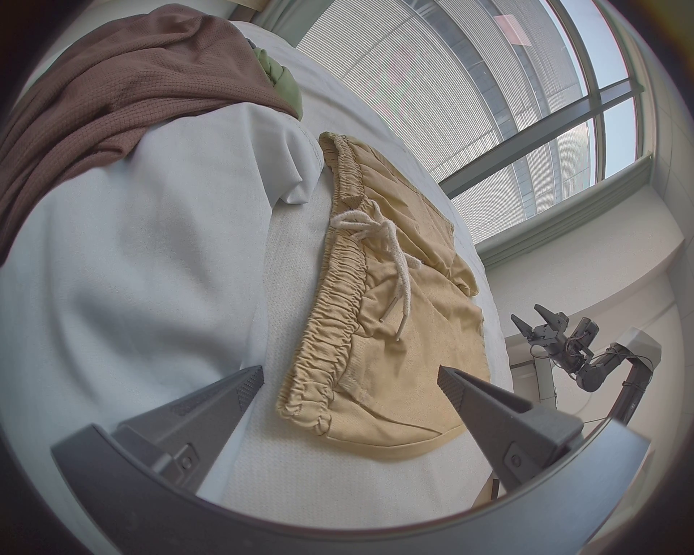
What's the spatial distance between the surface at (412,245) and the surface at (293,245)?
5.6 inches
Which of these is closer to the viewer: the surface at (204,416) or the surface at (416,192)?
the surface at (204,416)
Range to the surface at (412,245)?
8.3 inches
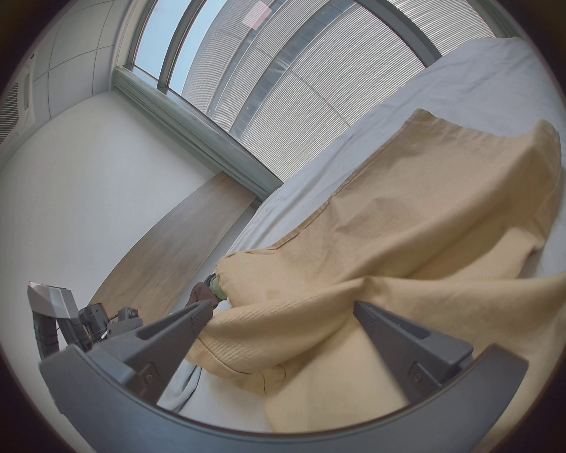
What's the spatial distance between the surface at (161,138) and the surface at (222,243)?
47.2 inches
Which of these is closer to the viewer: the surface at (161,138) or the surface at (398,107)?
the surface at (398,107)
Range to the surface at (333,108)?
33.9 inches
